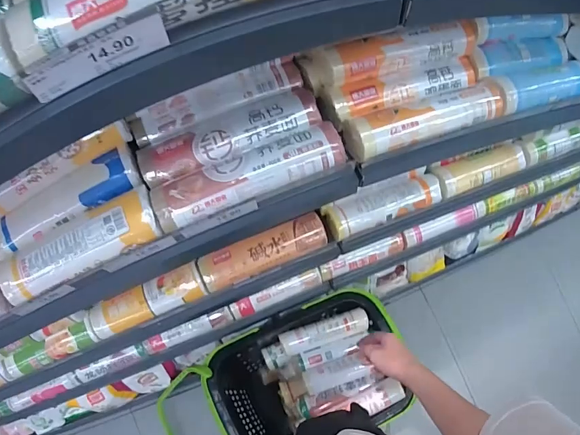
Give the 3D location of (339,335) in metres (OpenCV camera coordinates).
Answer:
(0.136, 0.323, 1.110)

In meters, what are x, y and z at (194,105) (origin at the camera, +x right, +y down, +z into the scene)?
(-0.130, -0.157, 0.547)

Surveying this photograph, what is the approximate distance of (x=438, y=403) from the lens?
52.2cm

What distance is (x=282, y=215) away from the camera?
23.13 inches

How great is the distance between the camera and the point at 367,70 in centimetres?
53.3

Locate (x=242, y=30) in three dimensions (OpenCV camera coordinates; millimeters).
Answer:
(-33, -130, 264)

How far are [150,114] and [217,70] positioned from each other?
292 millimetres

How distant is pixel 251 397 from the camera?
4.282 feet

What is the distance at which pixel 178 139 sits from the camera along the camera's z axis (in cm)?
52.5

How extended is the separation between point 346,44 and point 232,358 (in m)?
0.90

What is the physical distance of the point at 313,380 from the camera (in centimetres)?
104.8

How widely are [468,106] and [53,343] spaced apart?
85.4 cm

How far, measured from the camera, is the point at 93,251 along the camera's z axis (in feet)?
1.53

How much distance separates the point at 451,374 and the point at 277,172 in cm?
131.7

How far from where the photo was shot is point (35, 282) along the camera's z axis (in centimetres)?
45.3

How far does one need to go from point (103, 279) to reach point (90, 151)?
17.0cm

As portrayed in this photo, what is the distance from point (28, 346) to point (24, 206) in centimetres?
38.5

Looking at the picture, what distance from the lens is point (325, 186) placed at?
56.0 cm
